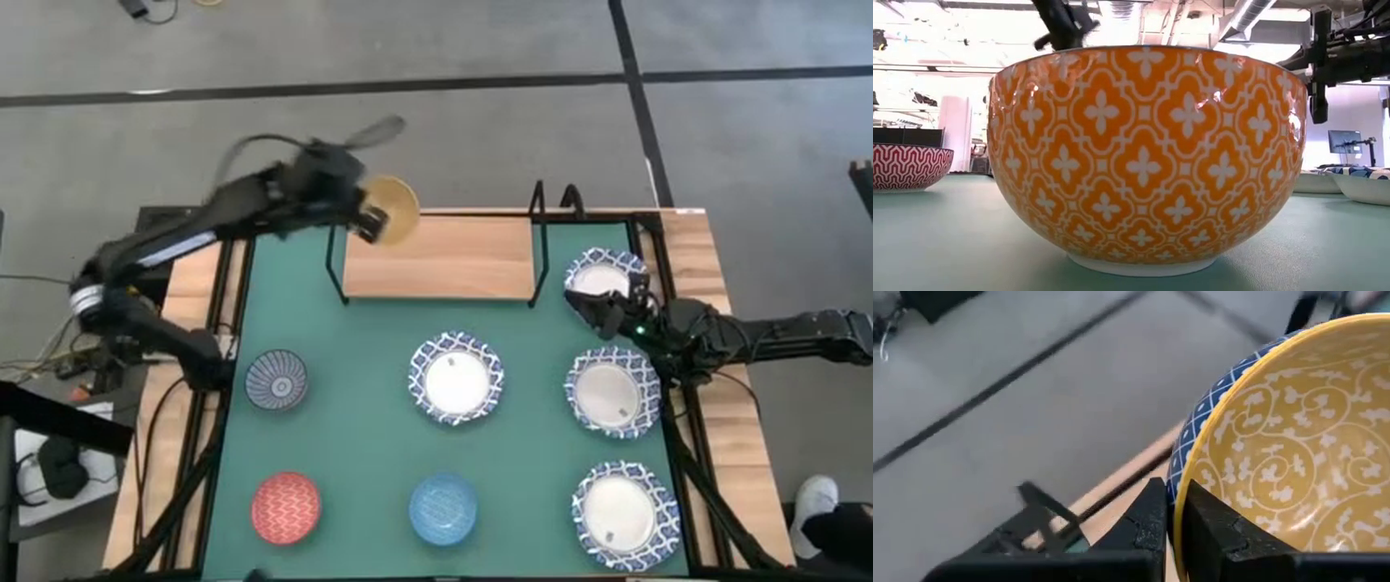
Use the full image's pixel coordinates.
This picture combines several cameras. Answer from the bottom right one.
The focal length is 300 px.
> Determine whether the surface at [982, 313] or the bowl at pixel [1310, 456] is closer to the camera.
bowl at pixel [1310, 456]
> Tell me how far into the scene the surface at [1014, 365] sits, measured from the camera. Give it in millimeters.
1737
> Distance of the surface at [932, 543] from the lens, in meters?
1.303
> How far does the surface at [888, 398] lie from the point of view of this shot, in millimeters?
1792
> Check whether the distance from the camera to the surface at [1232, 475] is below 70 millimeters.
No
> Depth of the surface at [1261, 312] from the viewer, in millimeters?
1601
